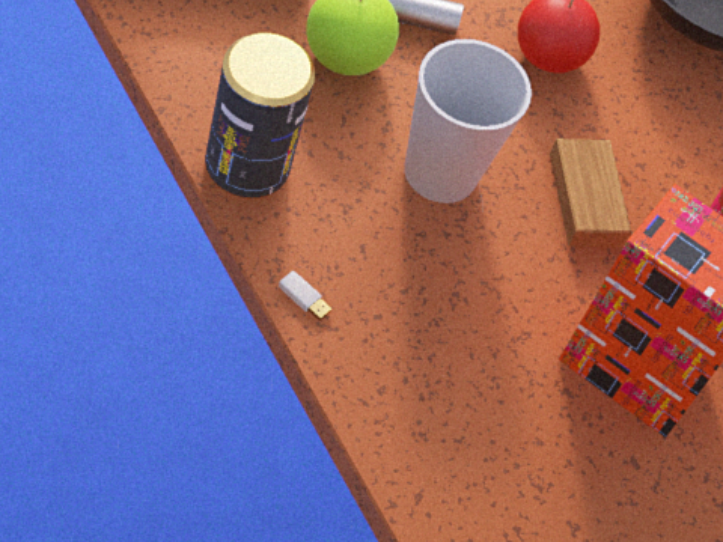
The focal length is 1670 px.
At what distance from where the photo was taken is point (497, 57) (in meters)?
1.241

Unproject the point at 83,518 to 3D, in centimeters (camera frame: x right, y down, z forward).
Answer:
(-34.9, 31.1, 209.4)

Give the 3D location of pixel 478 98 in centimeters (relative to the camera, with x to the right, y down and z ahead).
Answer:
(8.9, -13.2, 127.5)

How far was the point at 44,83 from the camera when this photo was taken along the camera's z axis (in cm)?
244.3

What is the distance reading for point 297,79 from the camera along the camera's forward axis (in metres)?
1.173

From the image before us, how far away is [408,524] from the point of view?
114.0cm

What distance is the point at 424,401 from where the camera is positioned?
119.4 centimetres

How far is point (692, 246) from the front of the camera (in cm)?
110.9

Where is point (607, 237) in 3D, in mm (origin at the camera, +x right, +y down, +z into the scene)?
(189, -26, 1285)

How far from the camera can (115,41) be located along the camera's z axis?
131.6 centimetres

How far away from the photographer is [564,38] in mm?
1337

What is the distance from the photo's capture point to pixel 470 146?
3.987 ft
